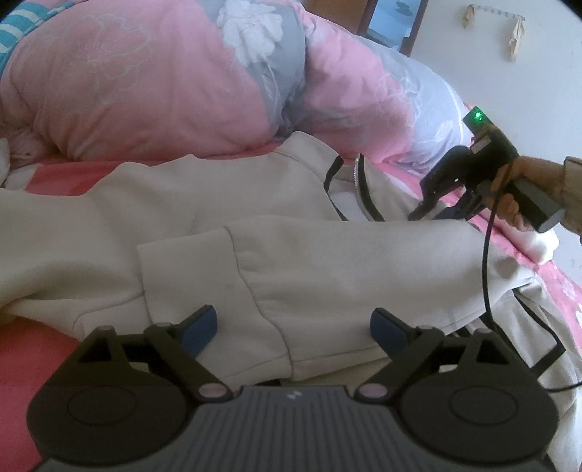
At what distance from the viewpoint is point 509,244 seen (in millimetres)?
486

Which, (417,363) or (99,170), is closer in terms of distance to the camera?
(417,363)

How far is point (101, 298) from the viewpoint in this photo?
12.4 centimetres

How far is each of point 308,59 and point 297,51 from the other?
0.025 m

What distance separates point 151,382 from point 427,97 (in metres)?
0.579

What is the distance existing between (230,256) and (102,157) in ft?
0.749

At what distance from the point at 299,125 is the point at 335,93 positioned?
0.097m

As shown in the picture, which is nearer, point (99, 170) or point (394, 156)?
point (99, 170)

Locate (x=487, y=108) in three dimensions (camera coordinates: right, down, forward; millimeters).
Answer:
(1173, -848, 1165)

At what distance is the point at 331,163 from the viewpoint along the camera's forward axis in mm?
360

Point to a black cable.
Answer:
(485, 261)

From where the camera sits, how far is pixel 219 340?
13.4 centimetres

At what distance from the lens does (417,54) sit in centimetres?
149.0

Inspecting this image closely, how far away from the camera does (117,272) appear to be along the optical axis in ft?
0.461

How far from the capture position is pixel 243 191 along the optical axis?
26.6cm

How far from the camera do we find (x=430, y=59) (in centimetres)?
140.7

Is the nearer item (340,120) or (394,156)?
(340,120)

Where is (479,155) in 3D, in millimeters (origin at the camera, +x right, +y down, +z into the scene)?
(209, -105, 239)
